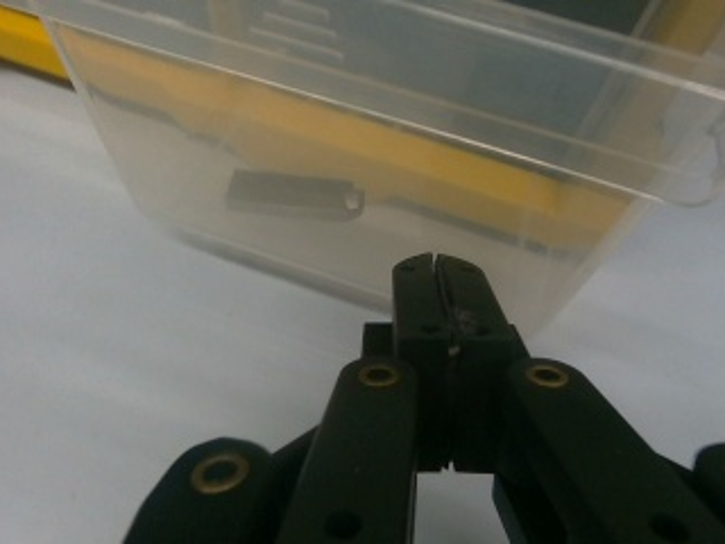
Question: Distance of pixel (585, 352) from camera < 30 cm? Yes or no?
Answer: Yes.

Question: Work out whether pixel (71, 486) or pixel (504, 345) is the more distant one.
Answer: pixel (71, 486)

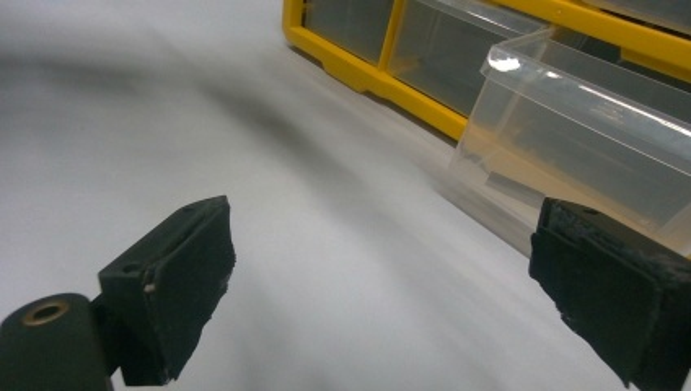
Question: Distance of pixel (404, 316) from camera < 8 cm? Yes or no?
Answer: No.

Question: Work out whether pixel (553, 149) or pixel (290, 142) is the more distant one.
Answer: pixel (290, 142)

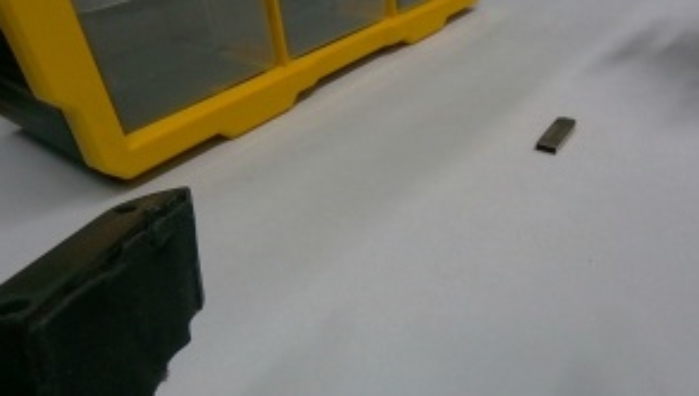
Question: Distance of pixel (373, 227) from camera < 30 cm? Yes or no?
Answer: Yes.

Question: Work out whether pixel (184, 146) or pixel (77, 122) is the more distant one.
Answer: pixel (184, 146)

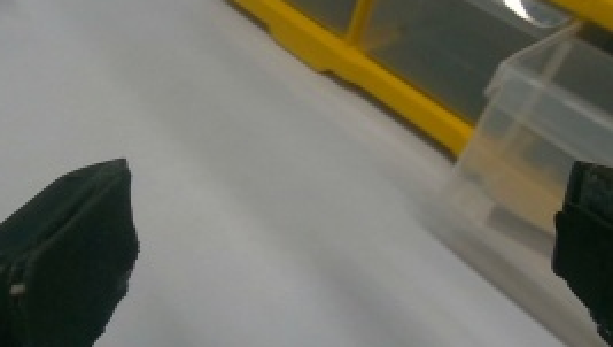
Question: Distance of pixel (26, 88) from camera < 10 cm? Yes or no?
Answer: No.

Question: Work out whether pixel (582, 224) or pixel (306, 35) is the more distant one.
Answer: pixel (306, 35)

